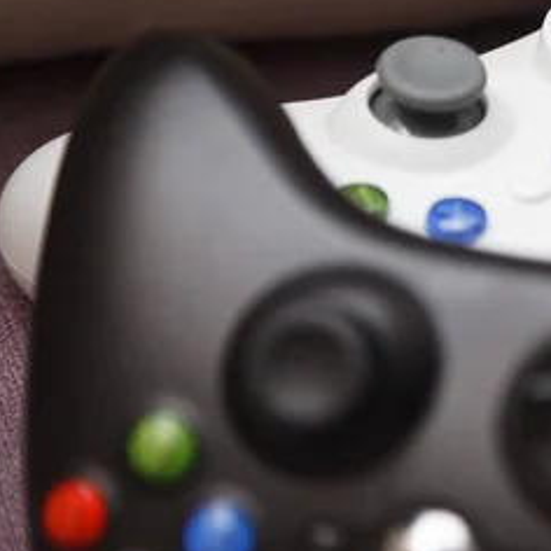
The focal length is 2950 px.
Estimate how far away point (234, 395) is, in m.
0.403
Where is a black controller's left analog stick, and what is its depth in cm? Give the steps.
Position in the image: (330, 372)
Endpoints: (241, 435), (423, 311)
Apparent size = sqrt((423 - 241)^2 + (435 - 311)^2) = 220 px
Actual size: about 3.0 cm
Depth = focal length * actual size / apparent size = 2950 * 3.0 / 220 = 40.2 cm
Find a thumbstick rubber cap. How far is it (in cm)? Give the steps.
Position in the image: (433, 75)
Endpoints: (377, 66), (486, 82)
Apparent size = sqrt((486 - 377)^2 + (82 - 66)^2) = 110 px
Actual size: about 1.8 cm
Depth = focal length * actual size / apparent size = 2950 * 1.8 / 110 = 48.3 cm
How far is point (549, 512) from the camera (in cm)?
39.6
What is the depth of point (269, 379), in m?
0.400
